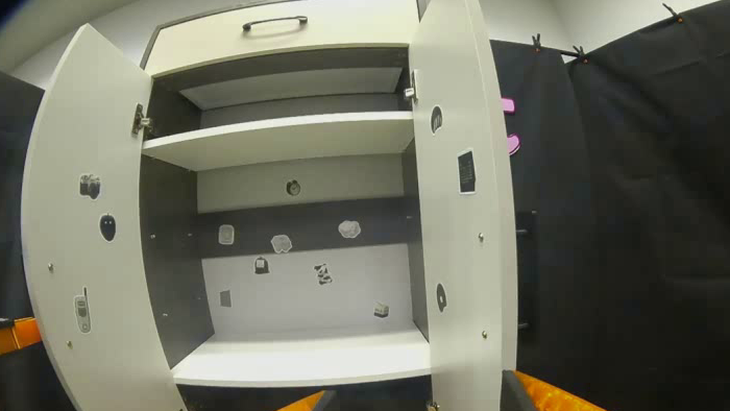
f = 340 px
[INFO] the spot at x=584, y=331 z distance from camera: 92.0 cm
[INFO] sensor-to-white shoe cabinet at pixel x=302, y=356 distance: 57.0 cm
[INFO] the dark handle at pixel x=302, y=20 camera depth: 49.6 cm
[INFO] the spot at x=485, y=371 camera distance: 26.4 cm
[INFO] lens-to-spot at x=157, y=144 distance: 48.3 cm
